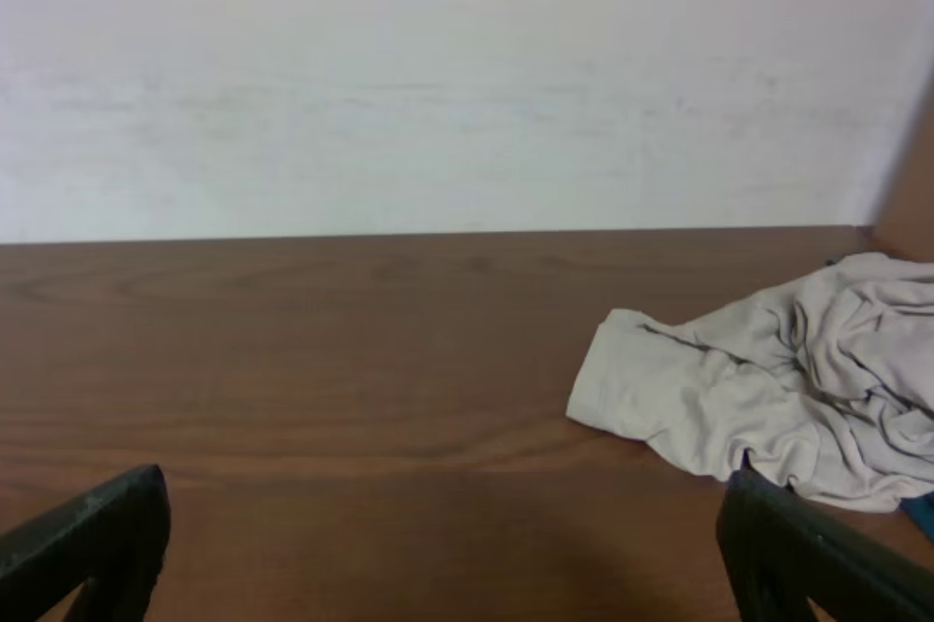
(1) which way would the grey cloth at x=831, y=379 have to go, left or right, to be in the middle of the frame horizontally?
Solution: Left
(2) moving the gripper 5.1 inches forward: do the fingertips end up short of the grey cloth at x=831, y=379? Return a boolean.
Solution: True
